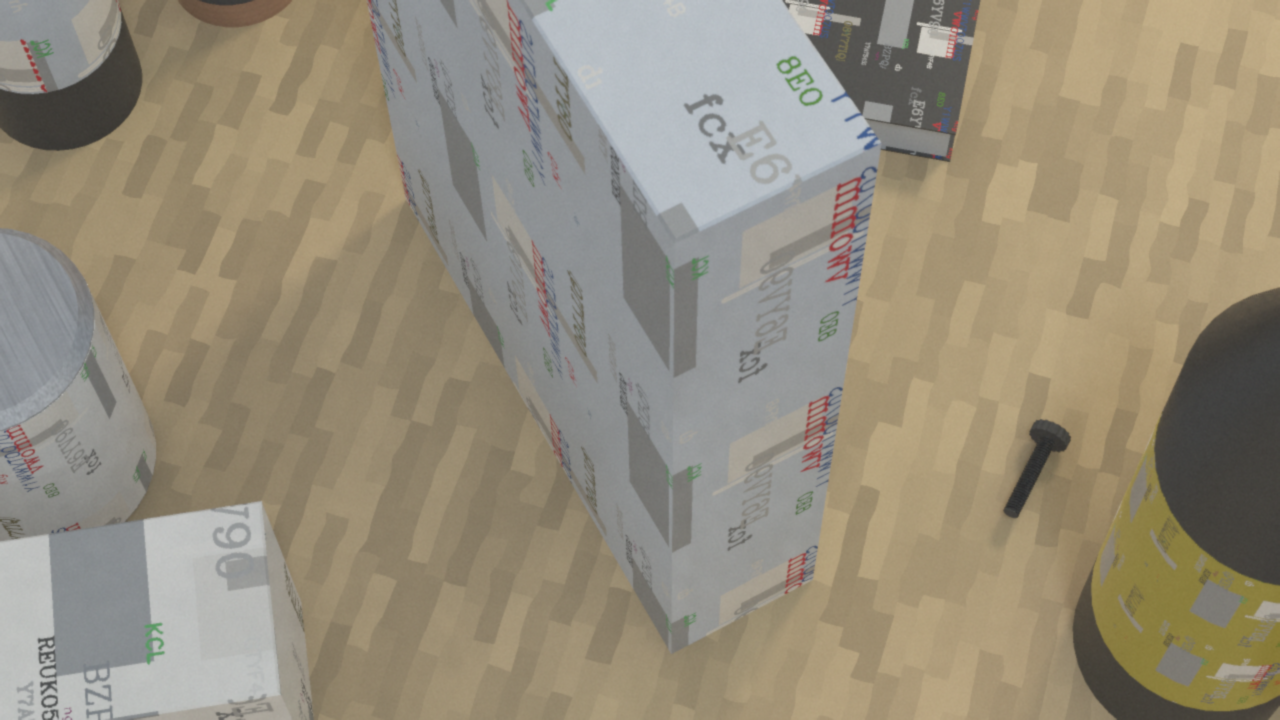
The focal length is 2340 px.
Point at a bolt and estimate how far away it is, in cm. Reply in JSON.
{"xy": [1045, 443], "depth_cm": 82.5}
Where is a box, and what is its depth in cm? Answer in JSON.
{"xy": [651, 262], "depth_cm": 57.2}
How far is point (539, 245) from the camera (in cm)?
68.9
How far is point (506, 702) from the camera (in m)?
0.795
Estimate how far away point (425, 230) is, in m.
0.873
